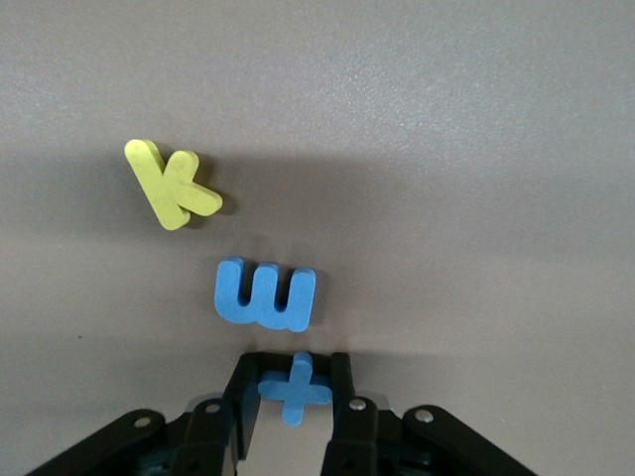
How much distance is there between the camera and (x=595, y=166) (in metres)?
0.136

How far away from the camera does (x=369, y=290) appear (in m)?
0.148

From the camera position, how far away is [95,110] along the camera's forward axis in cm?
13.4

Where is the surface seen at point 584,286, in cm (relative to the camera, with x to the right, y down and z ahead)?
(10.2, 1.8, 14.6)

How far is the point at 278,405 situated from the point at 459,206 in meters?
0.108

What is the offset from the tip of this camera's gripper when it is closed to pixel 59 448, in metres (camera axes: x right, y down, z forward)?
(-0.103, 0.031, 0.002)

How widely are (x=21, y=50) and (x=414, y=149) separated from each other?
5.50 inches

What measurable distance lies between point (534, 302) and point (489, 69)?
0.088 meters

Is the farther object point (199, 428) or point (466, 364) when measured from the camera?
point (466, 364)

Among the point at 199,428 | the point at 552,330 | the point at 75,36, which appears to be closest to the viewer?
the point at 199,428

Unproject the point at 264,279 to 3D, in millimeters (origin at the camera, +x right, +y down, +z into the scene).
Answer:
(-20, 14, 140)

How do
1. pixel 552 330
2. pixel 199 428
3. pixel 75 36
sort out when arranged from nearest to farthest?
pixel 199 428, pixel 75 36, pixel 552 330

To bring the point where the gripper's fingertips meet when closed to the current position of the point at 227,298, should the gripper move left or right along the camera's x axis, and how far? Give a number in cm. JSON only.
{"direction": "left", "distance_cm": 2.3}

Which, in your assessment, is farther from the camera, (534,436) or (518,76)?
(534,436)

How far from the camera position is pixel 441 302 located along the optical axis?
0.148 metres

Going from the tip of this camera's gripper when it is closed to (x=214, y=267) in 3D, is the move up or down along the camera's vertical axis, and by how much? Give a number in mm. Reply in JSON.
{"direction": "up", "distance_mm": 49}

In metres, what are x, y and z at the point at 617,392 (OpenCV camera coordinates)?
(0.122, 0.063, 0.156)

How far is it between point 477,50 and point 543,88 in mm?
27

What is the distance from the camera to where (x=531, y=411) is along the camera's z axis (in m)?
0.158

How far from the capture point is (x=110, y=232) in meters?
0.144

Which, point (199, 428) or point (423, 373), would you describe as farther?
point (423, 373)

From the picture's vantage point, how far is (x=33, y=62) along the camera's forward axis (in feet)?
0.431

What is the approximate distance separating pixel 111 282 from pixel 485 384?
0.155 metres

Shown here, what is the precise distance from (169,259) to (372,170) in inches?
3.28

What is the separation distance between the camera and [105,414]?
0.161m

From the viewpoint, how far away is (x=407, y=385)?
0.156m

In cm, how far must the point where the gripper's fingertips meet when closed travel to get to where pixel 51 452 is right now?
11.1
